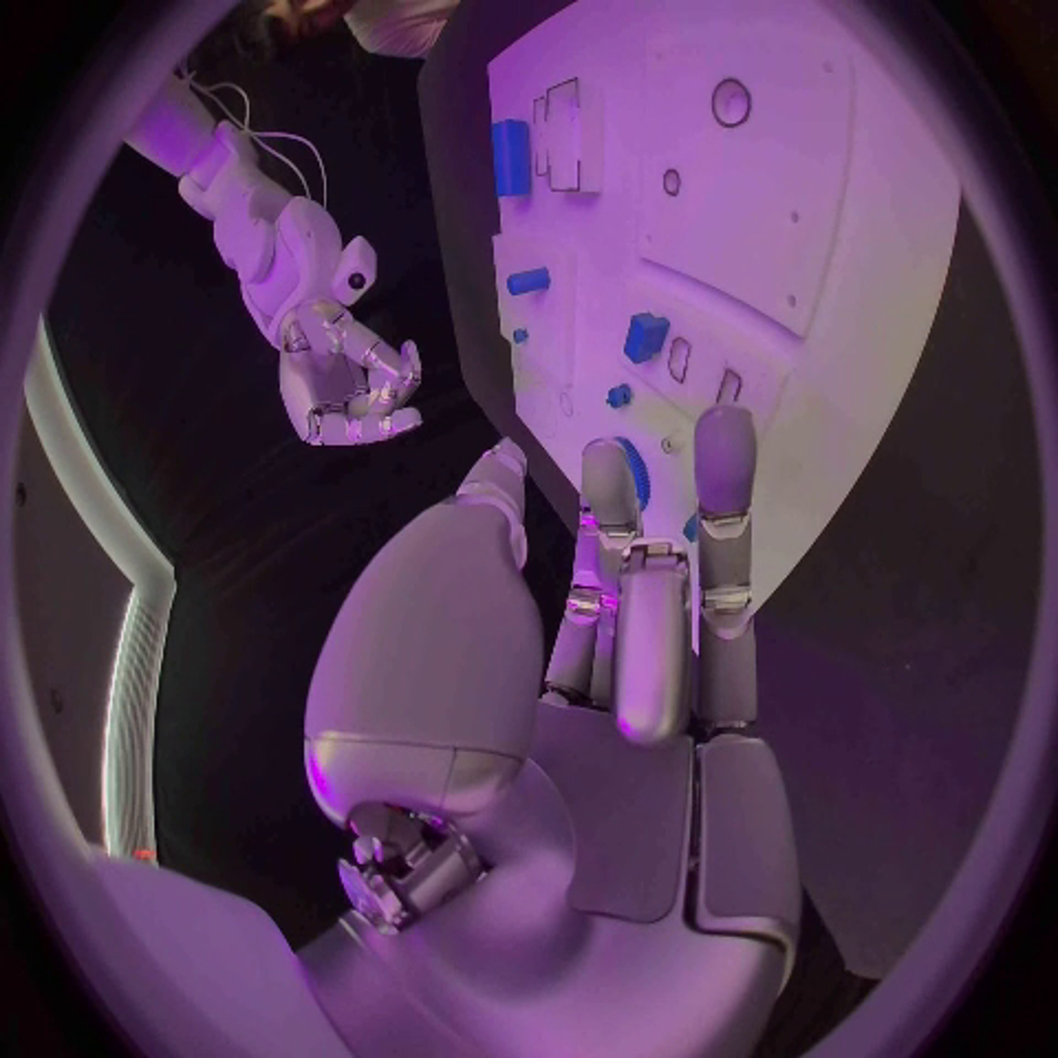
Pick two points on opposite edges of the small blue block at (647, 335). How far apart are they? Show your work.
Physical span ≈ 2.4 cm
Edges: (641, 362), (652, 314)
Apparent span = √((652 - 641)² + (362 - 314)²) = 49 px
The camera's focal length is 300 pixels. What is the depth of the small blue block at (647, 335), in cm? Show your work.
Depth = focal length × physical span / apparent span = 300 × 2.4 / 49 = 14.7 cm
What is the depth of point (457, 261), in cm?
43.3
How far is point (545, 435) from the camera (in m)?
0.380
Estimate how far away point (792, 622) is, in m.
0.144
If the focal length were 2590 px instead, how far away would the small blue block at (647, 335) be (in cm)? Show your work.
Depth = focal length × physical span / apparent span = 2590 × 2.4 / 49 = 126.9 cm
